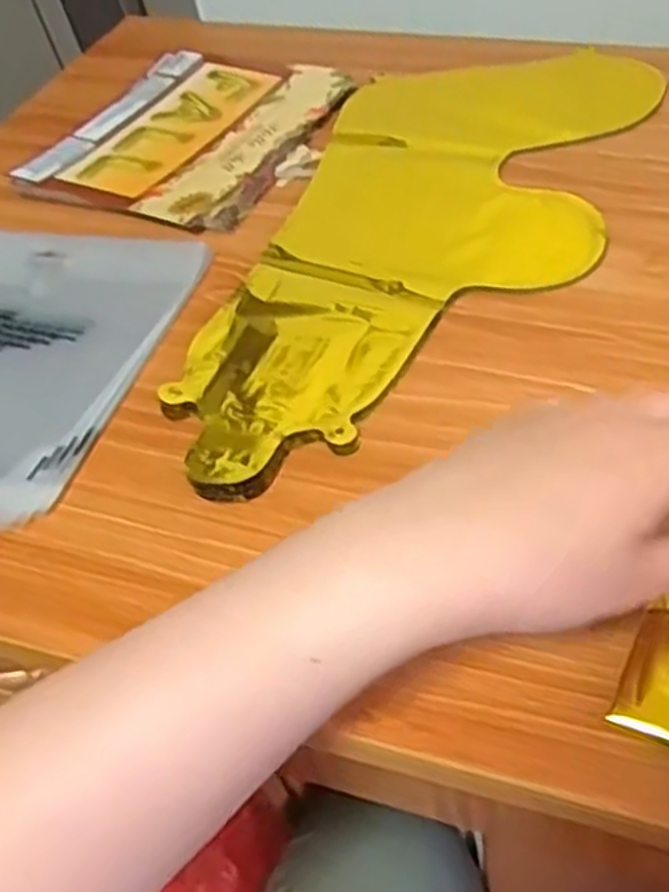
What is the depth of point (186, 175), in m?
0.60
